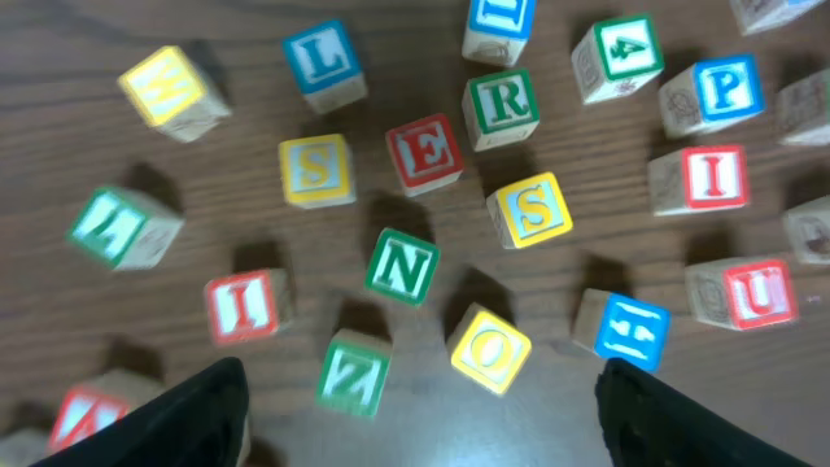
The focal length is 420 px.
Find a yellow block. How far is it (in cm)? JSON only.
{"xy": [162, 84], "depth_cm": 20.1}
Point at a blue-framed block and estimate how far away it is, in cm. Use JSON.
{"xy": [324, 65], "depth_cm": 20.3}
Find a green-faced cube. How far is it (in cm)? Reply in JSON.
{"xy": [125, 228], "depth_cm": 19.7}
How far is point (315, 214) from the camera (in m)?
0.23
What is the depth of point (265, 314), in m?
0.20
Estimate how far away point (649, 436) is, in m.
0.07
